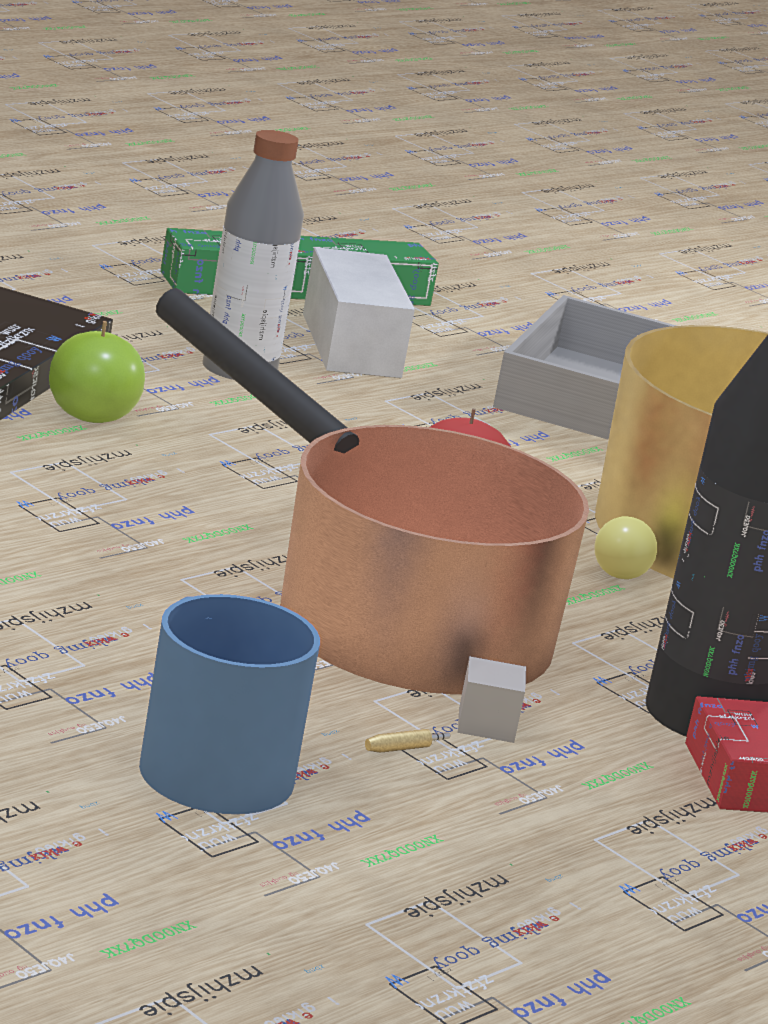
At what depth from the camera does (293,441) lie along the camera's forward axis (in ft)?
6.236

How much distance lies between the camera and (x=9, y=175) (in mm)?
2338

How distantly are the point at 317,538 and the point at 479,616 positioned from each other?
10.2cm

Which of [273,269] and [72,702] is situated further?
[273,269]

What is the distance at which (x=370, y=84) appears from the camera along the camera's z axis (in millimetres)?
2821

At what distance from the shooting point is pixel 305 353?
206.4 cm

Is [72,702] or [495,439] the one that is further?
[495,439]

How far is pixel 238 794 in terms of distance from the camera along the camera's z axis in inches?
55.79

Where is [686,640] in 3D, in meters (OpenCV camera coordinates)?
(0.170, 0.072, 1.576)

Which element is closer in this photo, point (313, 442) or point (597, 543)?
point (313, 442)

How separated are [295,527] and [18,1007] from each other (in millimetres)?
451

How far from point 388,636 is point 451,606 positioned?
0.041 m

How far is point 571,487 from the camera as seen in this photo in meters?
1.656

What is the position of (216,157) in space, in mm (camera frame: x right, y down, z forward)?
(-149, -315, 2490)

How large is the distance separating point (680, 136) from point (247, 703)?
156.7cm

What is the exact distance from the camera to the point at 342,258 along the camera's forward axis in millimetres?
2106

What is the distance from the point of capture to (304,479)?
5.247 feet
